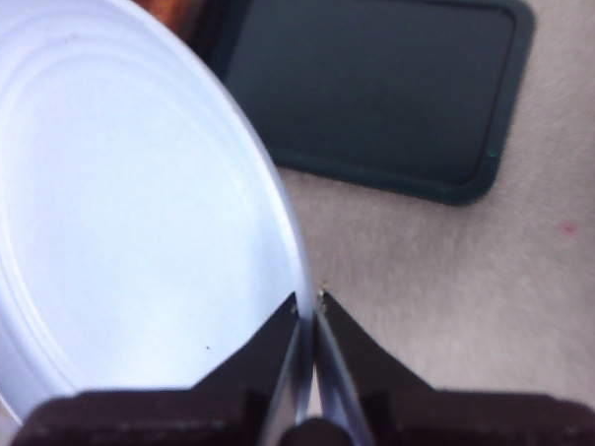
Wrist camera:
(1) distance camera the plate at (125,201)
[centimeters] Leave out the unit.
Solution: 17.0
(2) distance camera pixel (51,221)
[centimeters] Leave out the unit.
Solution: 18.9
(3) distance camera pixel (355,352)
[centimeters] Leave out the unit.
Solution: 9.3
